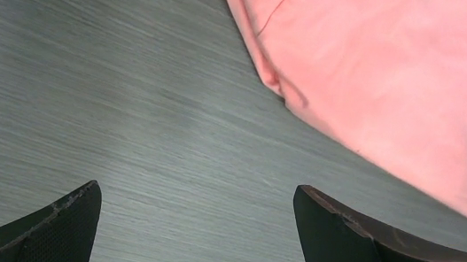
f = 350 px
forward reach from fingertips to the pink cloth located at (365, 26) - 20.0 centimetres
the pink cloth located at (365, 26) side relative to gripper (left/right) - right
